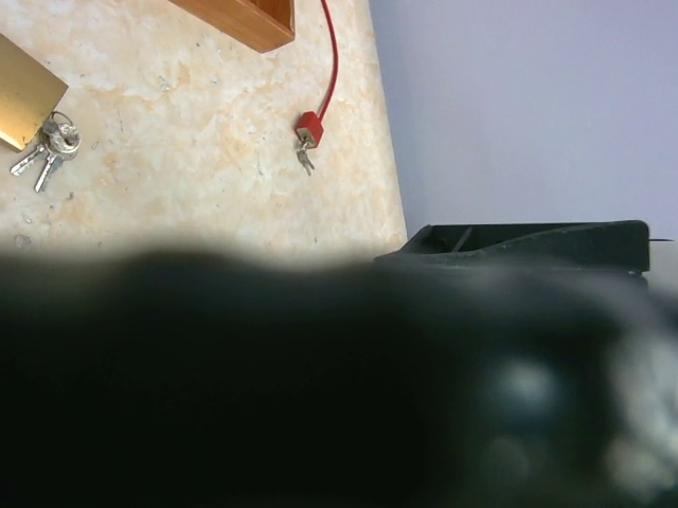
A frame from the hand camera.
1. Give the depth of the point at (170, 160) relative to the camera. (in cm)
35.0
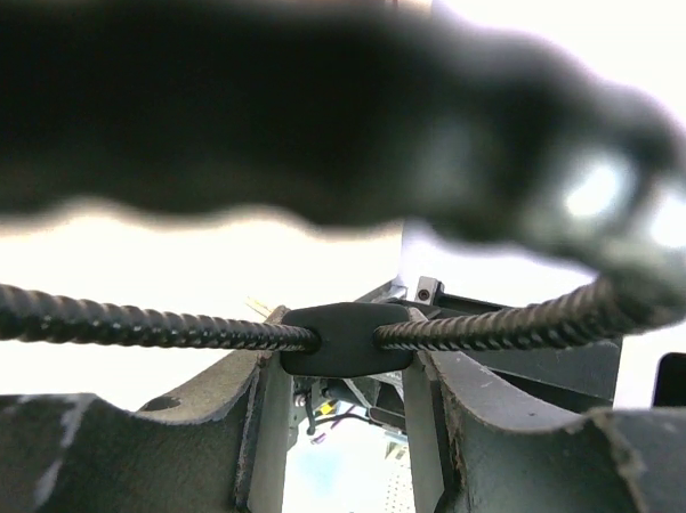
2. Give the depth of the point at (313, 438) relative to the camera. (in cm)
57.7
